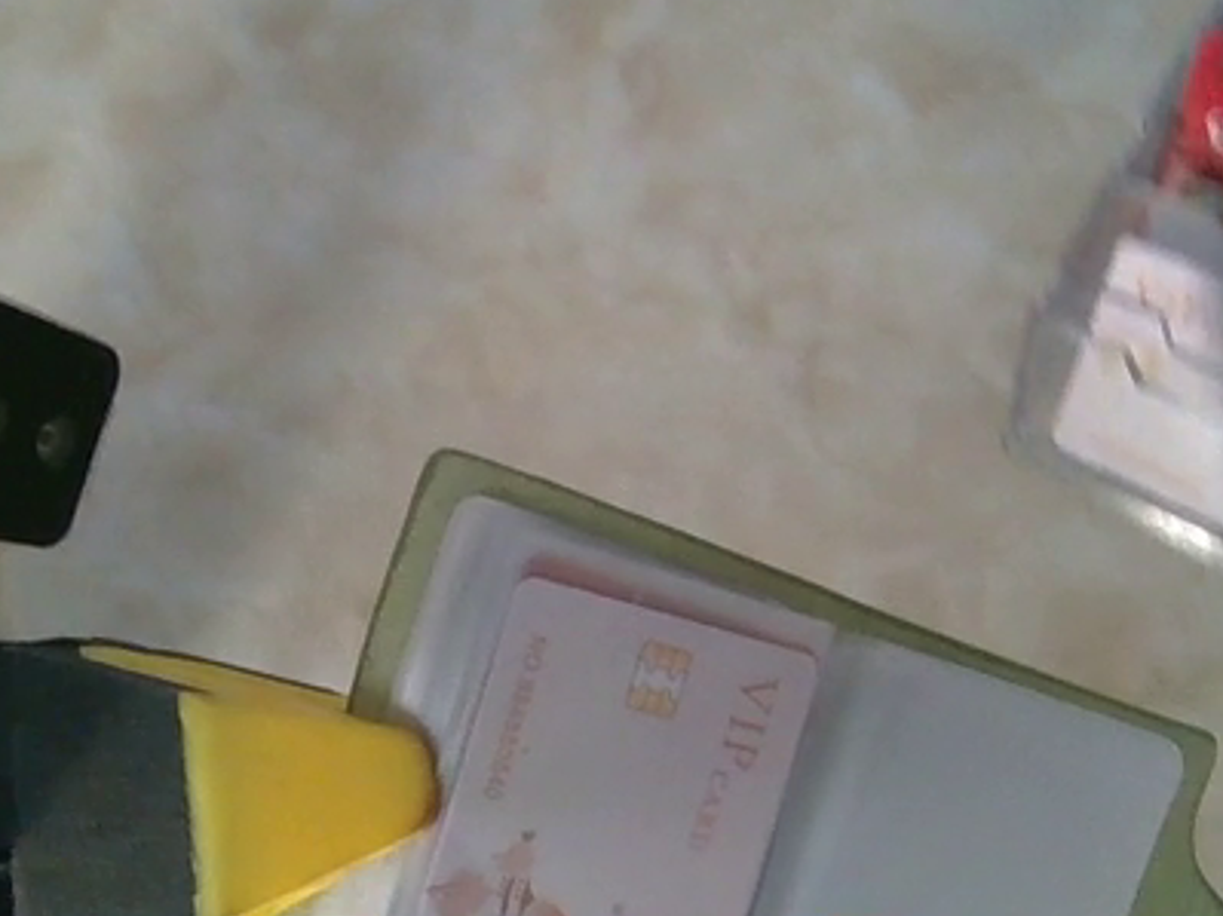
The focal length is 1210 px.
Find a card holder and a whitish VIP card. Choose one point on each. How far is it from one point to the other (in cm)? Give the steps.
Card holder: at (985, 804), depth ~ 19.4 cm
Whitish VIP card: at (611, 804), depth ~ 19.2 cm
Difference in the image plane ~ 6.0 cm
Depth difference = 19.4 - 19.2 = 0.2 cm
Distance = sqrt(difference in the image plane**2 + depth difference**2) = sqrt(6.0**2 + 0.2**2) = 6.0 cm
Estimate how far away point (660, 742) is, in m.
0.192
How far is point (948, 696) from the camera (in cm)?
19.5
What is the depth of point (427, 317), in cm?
39.2
